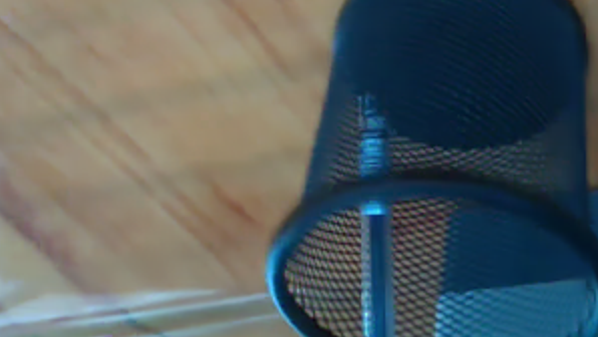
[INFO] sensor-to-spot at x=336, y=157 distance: 22.0 centimetres.
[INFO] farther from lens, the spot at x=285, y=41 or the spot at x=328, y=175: The spot at x=285, y=41.
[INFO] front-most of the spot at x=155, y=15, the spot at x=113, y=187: The spot at x=155, y=15.
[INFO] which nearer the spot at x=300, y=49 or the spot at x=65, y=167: The spot at x=300, y=49.
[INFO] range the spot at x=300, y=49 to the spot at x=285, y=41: 0.5 centimetres.
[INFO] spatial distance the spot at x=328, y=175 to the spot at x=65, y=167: 17.8 centimetres.
